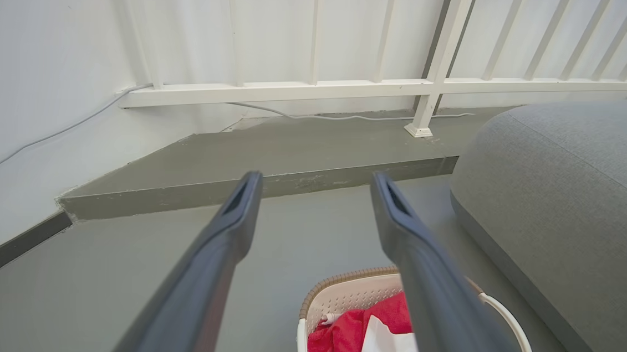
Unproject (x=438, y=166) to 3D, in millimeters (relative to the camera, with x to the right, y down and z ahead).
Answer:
(378, -29, 829)

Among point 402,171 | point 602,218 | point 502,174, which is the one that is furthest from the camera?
point 402,171

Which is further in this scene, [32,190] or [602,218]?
[32,190]

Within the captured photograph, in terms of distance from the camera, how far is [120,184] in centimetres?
61.2

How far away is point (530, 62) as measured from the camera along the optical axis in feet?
2.94

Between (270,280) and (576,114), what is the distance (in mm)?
641

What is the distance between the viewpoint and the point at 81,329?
43.8cm

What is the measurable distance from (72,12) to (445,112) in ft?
3.74

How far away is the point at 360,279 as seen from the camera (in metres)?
0.42

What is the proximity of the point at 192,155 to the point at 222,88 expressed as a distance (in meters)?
0.21

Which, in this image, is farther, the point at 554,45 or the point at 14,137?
the point at 554,45

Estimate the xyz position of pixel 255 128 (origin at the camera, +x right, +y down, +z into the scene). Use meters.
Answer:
(-0.187, -0.155, 0.868)

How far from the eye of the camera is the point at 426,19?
77.5 centimetres

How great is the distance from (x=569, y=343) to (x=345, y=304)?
0.36 meters

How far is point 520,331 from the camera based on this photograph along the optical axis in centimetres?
34.8

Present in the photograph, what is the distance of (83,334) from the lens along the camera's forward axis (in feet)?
1.42

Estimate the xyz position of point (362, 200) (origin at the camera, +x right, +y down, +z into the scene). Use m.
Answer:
(0.132, 0.064, 0.737)

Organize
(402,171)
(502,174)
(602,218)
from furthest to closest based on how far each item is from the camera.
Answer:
(402,171) → (502,174) → (602,218)

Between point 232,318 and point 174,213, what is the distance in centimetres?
31.0

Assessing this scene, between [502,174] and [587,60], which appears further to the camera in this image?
[587,60]

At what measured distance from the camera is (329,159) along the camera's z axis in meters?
0.76

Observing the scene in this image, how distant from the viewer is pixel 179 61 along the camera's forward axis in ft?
2.23

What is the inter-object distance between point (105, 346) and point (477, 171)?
0.74 meters
